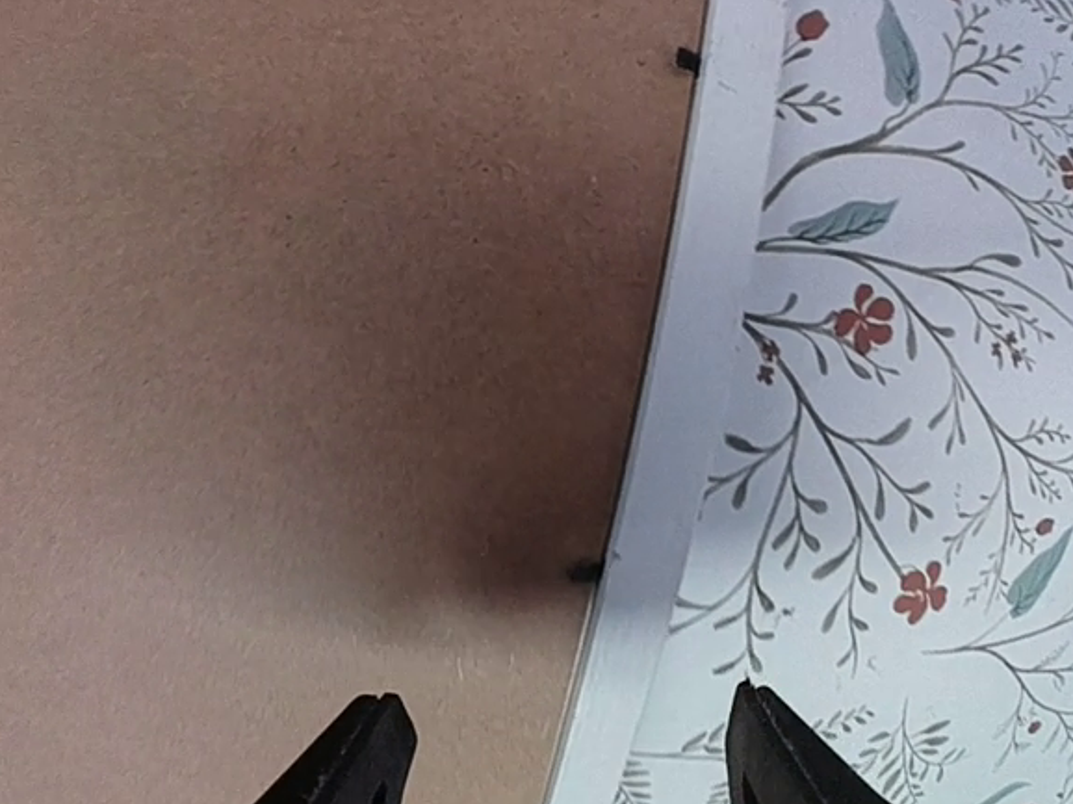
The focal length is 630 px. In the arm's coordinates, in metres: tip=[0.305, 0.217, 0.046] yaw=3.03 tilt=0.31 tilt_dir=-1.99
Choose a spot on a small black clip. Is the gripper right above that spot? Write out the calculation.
Small black clip: at (685, 56)
Going straight down, the gripper lands at: (548, 639)
Gap right in the picture ≈ 0.028 m
Gap up in the picture ≈ 0.114 m
Picture right, in the arm's axes = (cos(yaw), sin(yaw)) = (cos(3.03), sin(3.03)) = (-0.994, 0.111)
Picture up, in the arm's axes = (-sin(yaw), cos(yaw)) = (-0.111, -0.994)
Move = gap right × picture right + gap up × picture up = 0.028 × (-0.994, 0.111) + 0.114 × (-0.111, -0.994) = (-0.040, -0.110) m
New position = tip + move = (0.305, 0.217) + (-0.040, -0.110) = (0.265, 0.107) m
Length of the move = √((-0.040)² + (-0.110)²) = 0.117 m
Lined up (within 0.02 m)? 0.117 ≥ 0.02, so no
